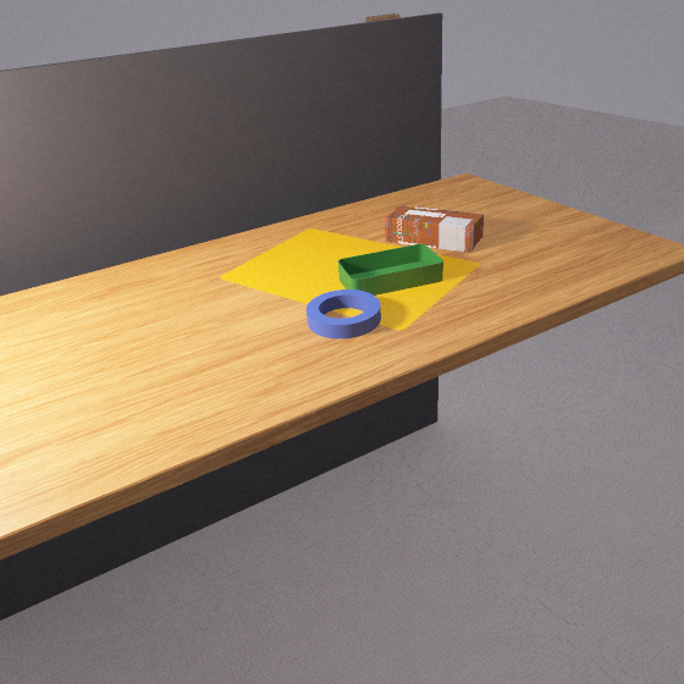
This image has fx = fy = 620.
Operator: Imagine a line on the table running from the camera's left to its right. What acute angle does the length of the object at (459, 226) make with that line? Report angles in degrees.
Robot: 28 degrees
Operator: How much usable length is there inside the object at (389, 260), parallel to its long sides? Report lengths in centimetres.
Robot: 16.2 cm
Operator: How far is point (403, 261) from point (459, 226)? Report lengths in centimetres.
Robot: 12.4 cm
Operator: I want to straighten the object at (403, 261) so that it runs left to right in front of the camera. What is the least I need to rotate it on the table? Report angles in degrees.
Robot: 17 degrees
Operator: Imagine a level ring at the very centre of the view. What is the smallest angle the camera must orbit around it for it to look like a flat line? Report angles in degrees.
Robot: 31 degrees
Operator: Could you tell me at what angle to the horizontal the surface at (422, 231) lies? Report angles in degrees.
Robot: 90 degrees
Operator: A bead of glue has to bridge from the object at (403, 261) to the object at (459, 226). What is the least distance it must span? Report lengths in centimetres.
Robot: 6.6 cm
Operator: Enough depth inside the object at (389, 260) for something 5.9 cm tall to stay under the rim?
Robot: no
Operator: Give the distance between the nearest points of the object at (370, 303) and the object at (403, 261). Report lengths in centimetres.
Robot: 1.3 cm
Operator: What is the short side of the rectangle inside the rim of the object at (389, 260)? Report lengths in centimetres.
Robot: 8.9 cm
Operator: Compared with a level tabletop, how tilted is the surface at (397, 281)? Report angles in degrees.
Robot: 90 degrees
